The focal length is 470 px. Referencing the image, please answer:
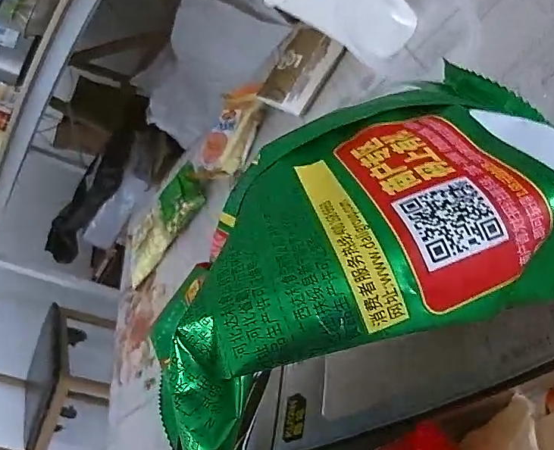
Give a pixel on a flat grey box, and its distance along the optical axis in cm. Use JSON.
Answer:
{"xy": [539, 339], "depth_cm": 12.4}

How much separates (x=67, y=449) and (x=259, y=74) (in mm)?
1502

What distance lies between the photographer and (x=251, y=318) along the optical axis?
0.279ft

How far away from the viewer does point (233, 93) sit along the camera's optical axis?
0.464 meters

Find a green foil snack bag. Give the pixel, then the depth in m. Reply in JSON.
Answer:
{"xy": [411, 248], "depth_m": 0.085}

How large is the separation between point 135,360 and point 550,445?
417 mm

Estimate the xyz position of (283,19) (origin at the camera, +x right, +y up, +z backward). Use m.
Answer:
(0.039, 0.640, -1.347)

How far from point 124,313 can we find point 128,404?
13.7 centimetres

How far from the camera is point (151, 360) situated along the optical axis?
41.6 centimetres

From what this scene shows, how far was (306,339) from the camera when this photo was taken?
0.274 ft

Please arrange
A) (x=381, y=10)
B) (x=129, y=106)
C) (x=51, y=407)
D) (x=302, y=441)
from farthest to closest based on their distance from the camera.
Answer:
1. (x=129, y=106)
2. (x=51, y=407)
3. (x=381, y=10)
4. (x=302, y=441)

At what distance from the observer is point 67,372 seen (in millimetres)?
1106

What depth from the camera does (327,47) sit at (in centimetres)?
35.4

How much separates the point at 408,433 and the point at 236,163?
1.044ft

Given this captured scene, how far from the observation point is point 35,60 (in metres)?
0.761

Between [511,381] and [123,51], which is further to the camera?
[123,51]

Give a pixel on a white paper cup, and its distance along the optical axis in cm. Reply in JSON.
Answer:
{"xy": [339, 9], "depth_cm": 28.0}

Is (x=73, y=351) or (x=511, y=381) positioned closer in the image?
(x=511, y=381)

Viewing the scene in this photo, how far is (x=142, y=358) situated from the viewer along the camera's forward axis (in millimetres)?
437

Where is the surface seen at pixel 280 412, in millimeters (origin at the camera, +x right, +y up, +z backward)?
(3, -83, -196)
